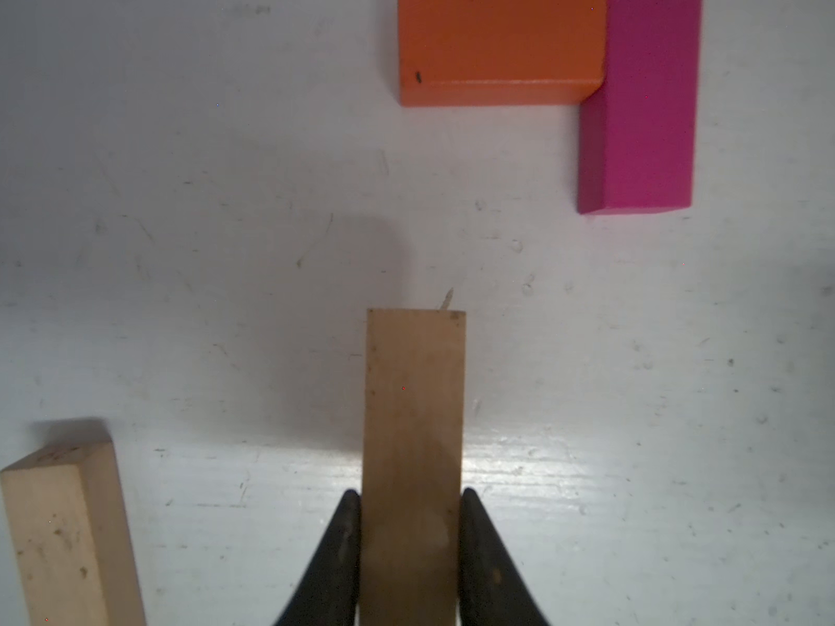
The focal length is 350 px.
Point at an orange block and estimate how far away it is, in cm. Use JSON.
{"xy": [499, 48], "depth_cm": 10.0}
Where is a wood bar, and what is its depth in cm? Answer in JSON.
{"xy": [413, 434], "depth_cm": 8.4}
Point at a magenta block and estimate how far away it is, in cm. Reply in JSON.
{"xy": [637, 109], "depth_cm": 10.2}
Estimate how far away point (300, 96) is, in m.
0.113
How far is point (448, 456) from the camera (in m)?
0.085
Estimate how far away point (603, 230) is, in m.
0.120
